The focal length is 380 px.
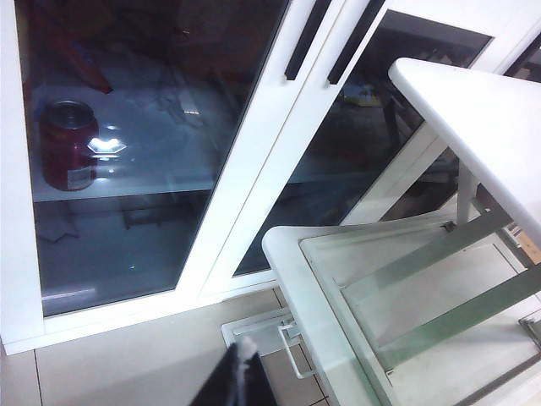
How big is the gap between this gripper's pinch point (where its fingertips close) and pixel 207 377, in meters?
0.941

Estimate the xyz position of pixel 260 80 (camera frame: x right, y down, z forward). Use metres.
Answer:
(-0.022, -0.159, 0.497)

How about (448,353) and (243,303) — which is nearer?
(448,353)

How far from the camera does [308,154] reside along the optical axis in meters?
0.683

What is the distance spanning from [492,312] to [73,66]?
26.97 inches

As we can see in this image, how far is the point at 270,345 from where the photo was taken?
3.403 feet

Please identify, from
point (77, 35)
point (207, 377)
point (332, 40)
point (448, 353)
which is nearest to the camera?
point (77, 35)

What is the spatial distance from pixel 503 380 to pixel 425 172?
46.4cm

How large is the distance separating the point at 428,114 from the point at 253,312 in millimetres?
812

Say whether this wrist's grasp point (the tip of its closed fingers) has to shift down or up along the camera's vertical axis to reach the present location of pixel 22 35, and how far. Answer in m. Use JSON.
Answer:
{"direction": "up", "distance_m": 0.191}

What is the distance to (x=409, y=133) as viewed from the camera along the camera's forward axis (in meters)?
0.765

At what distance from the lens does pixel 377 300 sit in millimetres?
737

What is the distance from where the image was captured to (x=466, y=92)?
52.2 centimetres

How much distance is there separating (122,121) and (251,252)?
50.3cm

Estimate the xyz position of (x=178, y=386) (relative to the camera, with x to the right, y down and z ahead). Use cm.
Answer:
(-23.1, 42.7, 90.0)

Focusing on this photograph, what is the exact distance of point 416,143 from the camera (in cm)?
79.3

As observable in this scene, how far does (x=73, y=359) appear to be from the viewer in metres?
0.852

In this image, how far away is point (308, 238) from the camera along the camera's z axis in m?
0.794

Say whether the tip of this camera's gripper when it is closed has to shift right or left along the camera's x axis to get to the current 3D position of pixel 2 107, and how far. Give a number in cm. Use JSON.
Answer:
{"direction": "left", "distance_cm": 26.9}

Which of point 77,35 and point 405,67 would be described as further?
point 405,67

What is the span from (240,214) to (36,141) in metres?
0.373

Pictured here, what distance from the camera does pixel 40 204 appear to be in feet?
1.758

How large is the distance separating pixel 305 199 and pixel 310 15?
1.406 ft

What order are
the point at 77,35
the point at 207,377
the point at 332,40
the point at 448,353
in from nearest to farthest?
the point at 77,35, the point at 332,40, the point at 448,353, the point at 207,377

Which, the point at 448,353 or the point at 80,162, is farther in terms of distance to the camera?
the point at 448,353

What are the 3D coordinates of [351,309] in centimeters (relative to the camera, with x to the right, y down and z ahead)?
(13.5, 19.4, 70.4)

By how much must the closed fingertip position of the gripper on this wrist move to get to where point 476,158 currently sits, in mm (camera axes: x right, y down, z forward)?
(218, -86, 311)
